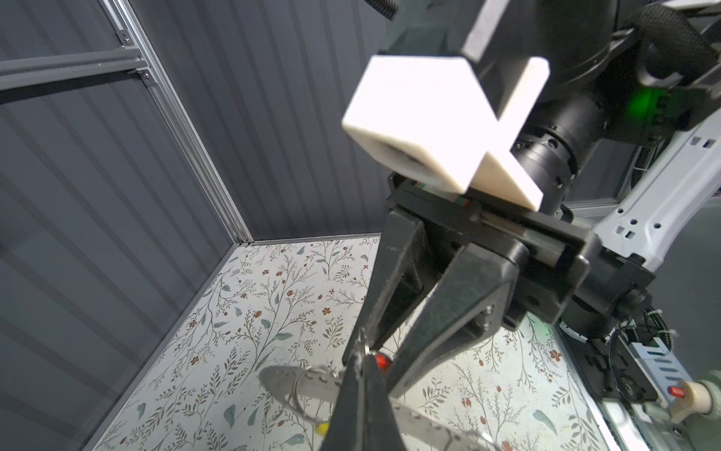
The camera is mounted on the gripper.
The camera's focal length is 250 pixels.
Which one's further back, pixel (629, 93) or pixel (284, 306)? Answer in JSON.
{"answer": "pixel (284, 306)"}
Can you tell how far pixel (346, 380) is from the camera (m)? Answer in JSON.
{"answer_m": 0.08}
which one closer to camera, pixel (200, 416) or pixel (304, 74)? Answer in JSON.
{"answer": "pixel (200, 416)"}
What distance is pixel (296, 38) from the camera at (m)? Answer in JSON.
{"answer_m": 0.49}
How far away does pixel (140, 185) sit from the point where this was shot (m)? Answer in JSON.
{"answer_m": 0.52}
